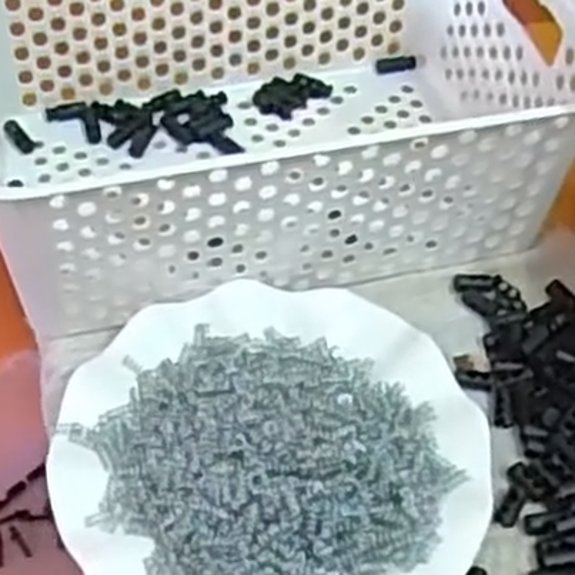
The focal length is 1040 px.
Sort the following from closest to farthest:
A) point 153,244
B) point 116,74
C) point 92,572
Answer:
point 92,572
point 153,244
point 116,74

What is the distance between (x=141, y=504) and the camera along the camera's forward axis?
16.85 inches

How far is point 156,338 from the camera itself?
0.482 metres

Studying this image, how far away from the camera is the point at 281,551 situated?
15.95 inches

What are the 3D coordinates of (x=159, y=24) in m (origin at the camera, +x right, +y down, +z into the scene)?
(-0.073, -0.149, 0.595)

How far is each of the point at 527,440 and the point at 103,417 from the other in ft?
0.630

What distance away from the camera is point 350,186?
18.24 inches

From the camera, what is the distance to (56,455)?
0.434m

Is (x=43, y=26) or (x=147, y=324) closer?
(x=147, y=324)

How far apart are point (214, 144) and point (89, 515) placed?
24.8cm

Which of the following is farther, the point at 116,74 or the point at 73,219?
the point at 116,74

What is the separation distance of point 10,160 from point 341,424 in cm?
26.4

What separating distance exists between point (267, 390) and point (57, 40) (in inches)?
10.46

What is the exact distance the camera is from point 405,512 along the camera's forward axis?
1.382 feet

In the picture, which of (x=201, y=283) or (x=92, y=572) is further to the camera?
(x=201, y=283)

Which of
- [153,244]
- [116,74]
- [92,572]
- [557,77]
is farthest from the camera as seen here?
[116,74]

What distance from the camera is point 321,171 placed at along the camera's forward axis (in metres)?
0.451

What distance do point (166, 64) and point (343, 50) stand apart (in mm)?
109

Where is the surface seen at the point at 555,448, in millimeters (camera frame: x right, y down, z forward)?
(119, 71, 461)

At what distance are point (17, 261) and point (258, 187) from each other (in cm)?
11.1

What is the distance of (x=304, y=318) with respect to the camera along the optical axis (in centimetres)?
49.9

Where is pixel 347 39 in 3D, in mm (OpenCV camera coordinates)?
(36, -150, 639)

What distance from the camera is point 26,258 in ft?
1.490
